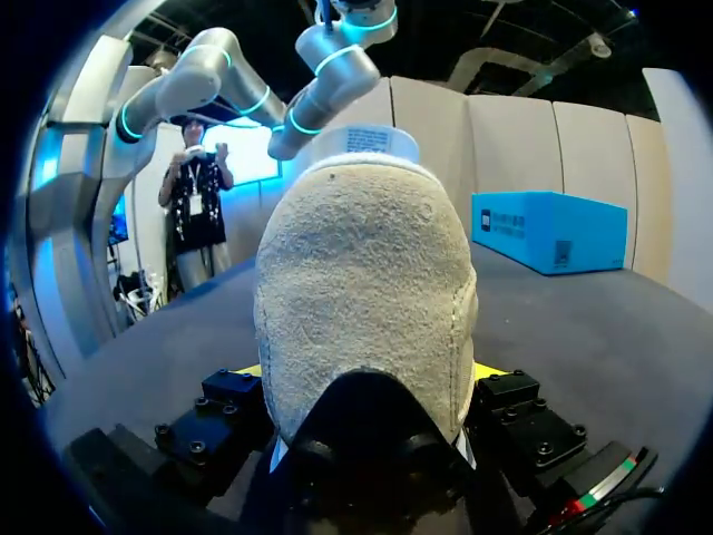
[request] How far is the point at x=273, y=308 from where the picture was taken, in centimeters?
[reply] 6.4
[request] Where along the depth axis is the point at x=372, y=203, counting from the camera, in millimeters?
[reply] 61
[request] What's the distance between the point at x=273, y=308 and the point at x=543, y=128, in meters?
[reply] 2.274
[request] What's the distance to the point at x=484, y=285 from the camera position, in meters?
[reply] 0.304
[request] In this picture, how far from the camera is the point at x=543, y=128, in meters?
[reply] 1.285
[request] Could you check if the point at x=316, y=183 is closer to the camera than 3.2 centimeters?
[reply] No
